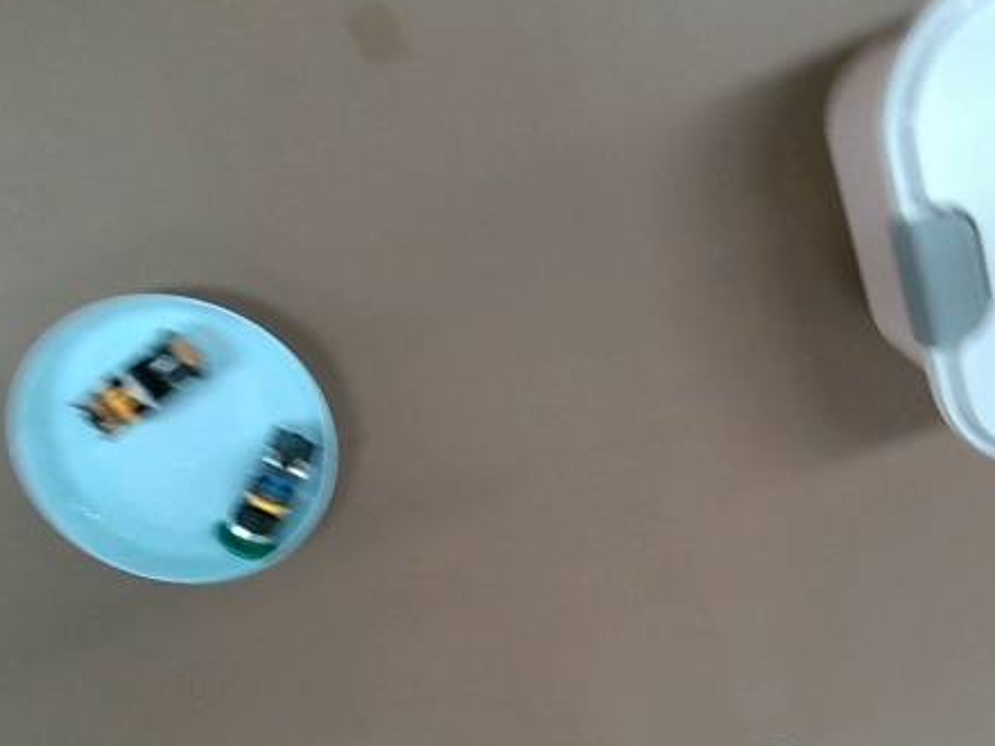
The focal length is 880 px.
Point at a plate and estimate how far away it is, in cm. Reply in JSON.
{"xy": [141, 498], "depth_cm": 55.6}
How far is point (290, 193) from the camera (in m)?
0.504
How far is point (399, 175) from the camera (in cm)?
50.8
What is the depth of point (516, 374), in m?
0.555
